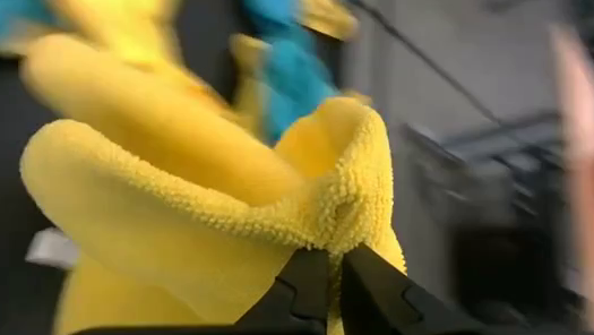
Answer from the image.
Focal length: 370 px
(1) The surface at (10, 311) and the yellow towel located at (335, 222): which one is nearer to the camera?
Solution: yellow towel located at (335, 222)
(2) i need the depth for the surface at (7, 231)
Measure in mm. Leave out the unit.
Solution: 311
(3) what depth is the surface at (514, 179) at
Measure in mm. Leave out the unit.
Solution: 2365
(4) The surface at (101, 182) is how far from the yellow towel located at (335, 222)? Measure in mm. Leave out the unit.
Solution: 64
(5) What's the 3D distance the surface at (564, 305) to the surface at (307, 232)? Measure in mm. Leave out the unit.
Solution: 2344
